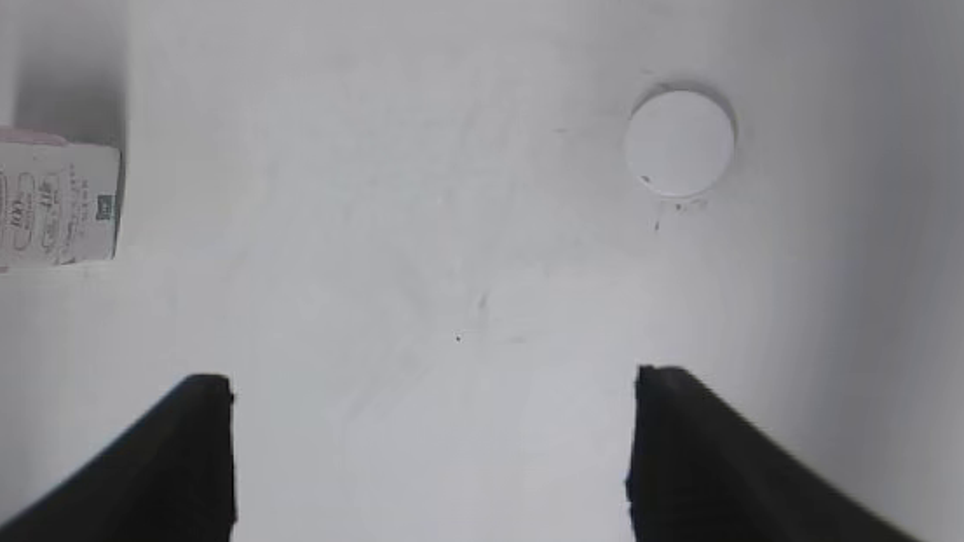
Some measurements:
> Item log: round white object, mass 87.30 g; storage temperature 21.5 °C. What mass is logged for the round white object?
The logged mass of the round white object is 87.30 g.
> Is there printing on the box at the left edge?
Yes, the box has printing on it.
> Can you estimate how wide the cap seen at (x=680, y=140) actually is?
4.2 cm
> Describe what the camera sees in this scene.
The camera looks at a pale, mostly bare surface with a few dark specks and smudges. A round white object sits toward the upper right, and part of a light-coloured box with printing on it shows at the left edge. Two dark gripper fingers reach in from the bottom corners.
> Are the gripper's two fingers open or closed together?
The gripper's fingers are open, with a wide gap between them.
